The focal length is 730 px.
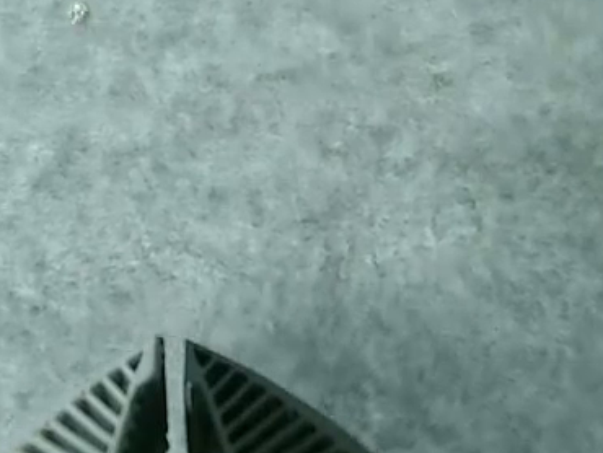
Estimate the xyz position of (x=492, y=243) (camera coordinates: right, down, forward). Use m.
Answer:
(0.046, 0.004, 0.181)

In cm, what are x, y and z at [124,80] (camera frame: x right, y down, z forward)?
(-4.8, -4.0, 19.8)

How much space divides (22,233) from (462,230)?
0.11m

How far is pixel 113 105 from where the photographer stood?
195 millimetres

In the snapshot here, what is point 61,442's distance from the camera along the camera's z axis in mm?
97

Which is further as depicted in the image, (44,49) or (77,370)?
(44,49)

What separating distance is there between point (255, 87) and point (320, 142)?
2.4cm

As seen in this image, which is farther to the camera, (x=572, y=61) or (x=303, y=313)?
(x=572, y=61)

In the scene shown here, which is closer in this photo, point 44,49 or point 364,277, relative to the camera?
point 364,277

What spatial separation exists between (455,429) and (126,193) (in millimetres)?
98

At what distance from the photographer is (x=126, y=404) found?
10.6cm

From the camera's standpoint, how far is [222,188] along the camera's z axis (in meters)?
0.19

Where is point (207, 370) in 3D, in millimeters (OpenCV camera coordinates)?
(-15, 23, 117)

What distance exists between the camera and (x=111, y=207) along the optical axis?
186 mm

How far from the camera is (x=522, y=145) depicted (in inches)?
7.46

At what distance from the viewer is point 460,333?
17.5 centimetres

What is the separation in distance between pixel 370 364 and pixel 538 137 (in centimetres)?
7.2

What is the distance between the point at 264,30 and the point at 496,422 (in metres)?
0.12

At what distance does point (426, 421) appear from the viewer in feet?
0.55

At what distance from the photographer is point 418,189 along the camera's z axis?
18.6 cm
